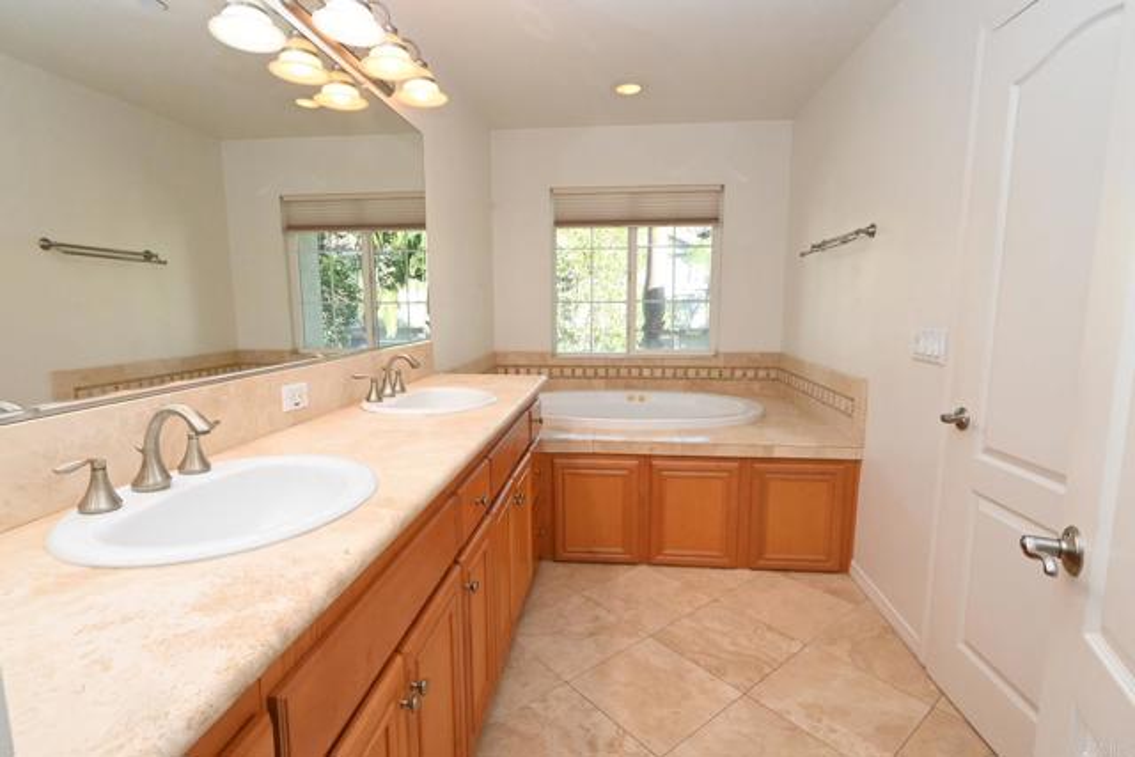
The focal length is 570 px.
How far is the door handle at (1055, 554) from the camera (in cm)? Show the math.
Opposite edges: (1020, 548), (1083, 548)
Real size: about 9.1 cm
Size in the image = 1083 - 1020 = 63 px
Depth = focal length * real size / size in the image = 570 * 9.1 / 63 = 82.3 cm
